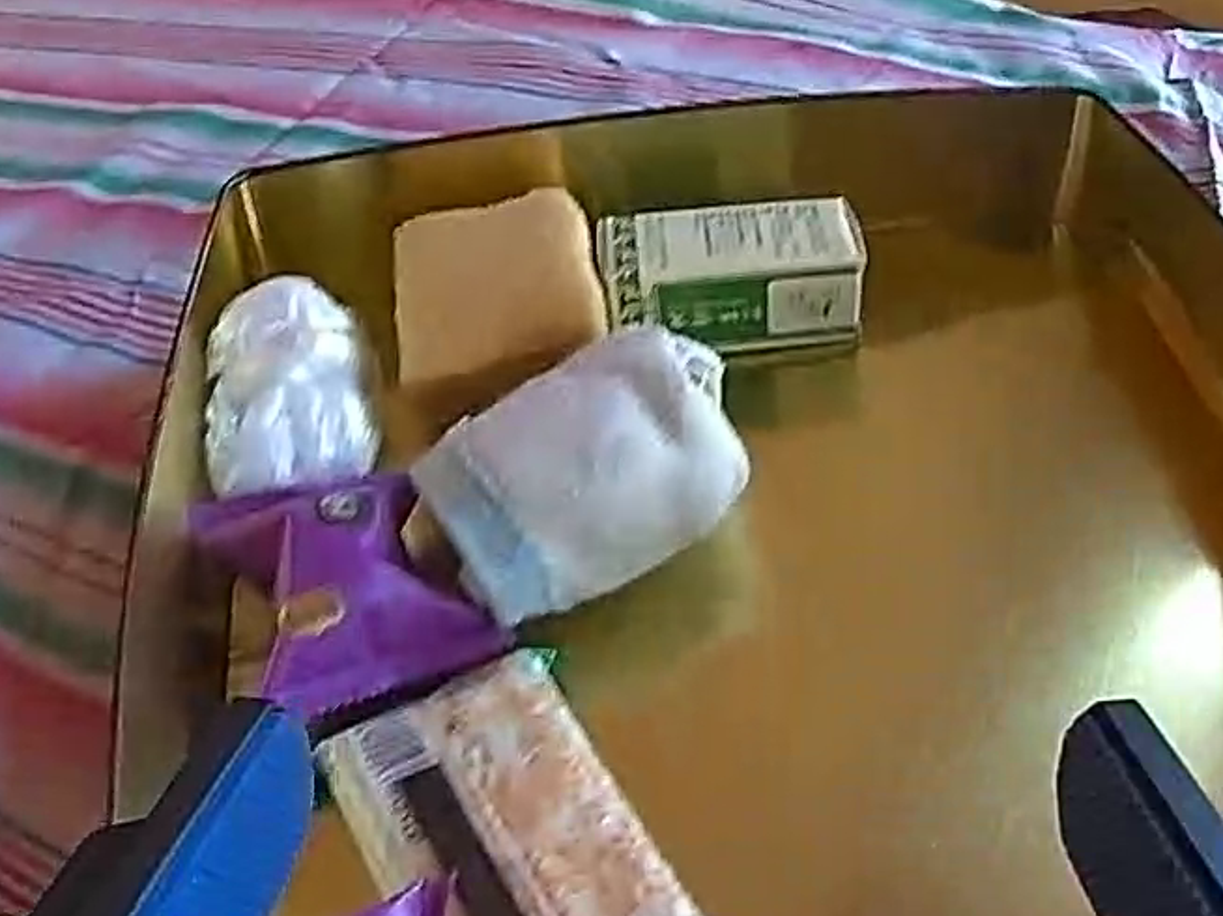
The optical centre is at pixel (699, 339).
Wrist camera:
[request] Roughly where is the sponge relative to the camera, in centimetres? Use x forward, y right, z up for the axes and give x, y, z.
[reply] (30.2, -5.1, 2.8)
[request] where is the snack bar relative to the camera? answer as x, y, z in centimetres, using x forward, y right, z up.
[reply] (19.4, -2.1, -9.3)
[request] x, y, z in centimetres of the white cloth roll relative to the camera (x forward, y right, z up)?
[reply] (24.9, -2.1, -1.7)
